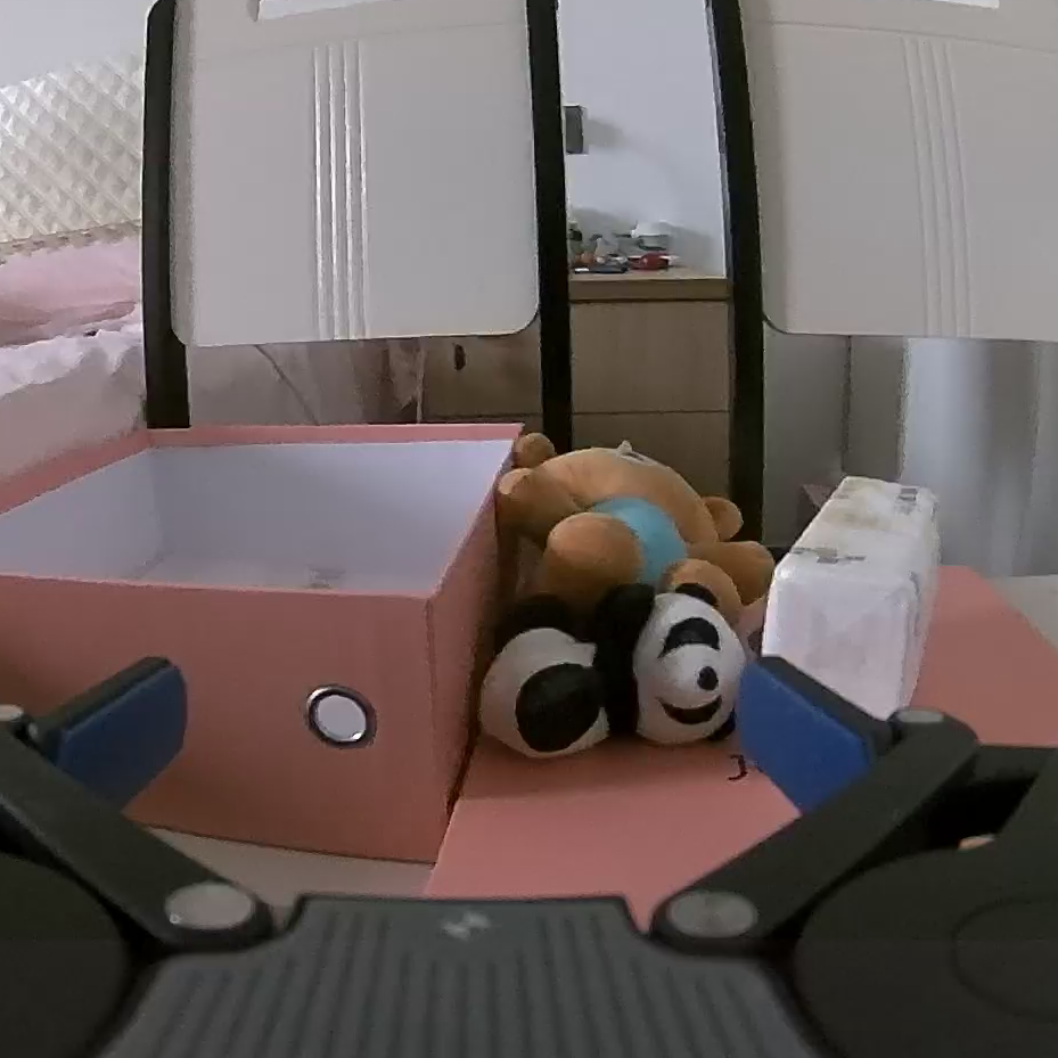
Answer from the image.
<question>If a photographer sorted just the white tissue pack and the orange bear plush at (664, 532) into near and far layers, would the orange bear plush at (664, 532) go in the background or the foreground?</question>
<answer>the background</answer>
<question>If a robot misplaced the panda plush at (651, 665) onto the white tissue pack's location, which direction in the image fixes it, right or left?</question>
<answer>left</answer>
<question>If a depth map placed the white tissue pack at the distance where the orange bear plush at (664, 532) really is, would the mapped distance for the white tissue pack be too low or too high?</question>
<answer>too high</answer>
<question>If you stood facing the lens, would the orange bear plush at (664, 532) be on your right compared to the white tissue pack?</question>
<answer>yes</answer>
<question>After spinning the image half a turn, is the pink box at (290, 563) on the right-hand side?</question>
<answer>yes</answer>
